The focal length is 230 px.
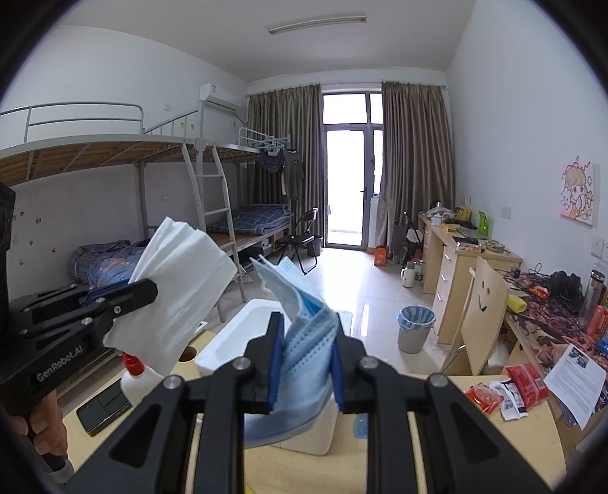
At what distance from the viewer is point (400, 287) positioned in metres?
2.411

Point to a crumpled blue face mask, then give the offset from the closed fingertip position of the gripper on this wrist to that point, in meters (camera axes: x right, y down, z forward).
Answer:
(300,338), offset (-0.003, -0.002, -0.033)

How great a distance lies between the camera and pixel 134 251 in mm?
1545

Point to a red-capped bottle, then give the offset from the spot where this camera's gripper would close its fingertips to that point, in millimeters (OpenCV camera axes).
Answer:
(139, 374), offset (-209, 110, 83)

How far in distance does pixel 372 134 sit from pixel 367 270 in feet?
6.777

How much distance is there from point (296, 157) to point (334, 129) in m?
0.795

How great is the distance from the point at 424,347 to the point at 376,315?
0.547m

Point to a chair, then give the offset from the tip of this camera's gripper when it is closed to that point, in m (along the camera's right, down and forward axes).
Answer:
(483, 304), offset (0.710, 0.145, 0.583)

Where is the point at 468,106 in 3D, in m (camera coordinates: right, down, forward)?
(1.911, -1.778, 1.753)

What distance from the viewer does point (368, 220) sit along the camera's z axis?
3491 mm

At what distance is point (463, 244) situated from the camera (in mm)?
1262

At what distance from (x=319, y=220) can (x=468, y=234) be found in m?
2.341

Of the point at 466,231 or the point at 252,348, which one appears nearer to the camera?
the point at 252,348

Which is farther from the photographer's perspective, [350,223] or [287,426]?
[350,223]

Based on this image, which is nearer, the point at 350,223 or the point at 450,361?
the point at 450,361

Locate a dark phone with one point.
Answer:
(103, 405)

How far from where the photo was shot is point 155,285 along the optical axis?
0.476 feet

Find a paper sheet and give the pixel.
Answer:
(578, 374)

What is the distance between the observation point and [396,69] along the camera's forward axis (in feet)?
8.121

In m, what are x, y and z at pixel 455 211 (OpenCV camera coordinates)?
(1.742, -0.544, 2.247)

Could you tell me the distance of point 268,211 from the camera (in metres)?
3.372

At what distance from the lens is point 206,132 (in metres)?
2.765
